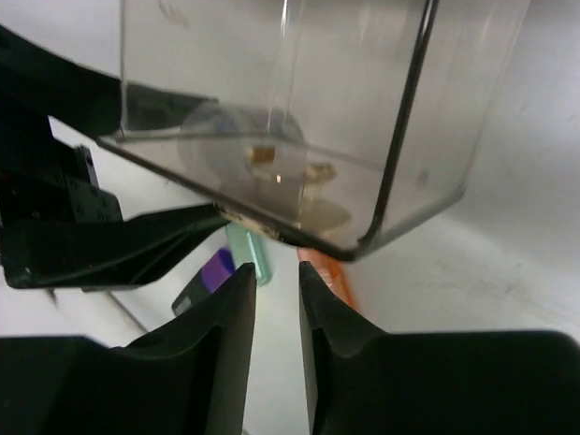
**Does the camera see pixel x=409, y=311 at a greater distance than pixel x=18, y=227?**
yes

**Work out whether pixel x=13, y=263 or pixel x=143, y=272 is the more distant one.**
pixel x=143, y=272

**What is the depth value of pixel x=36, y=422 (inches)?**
1.2 in

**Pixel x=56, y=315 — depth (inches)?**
23.5 in

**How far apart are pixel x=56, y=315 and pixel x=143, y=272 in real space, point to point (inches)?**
20.3 in

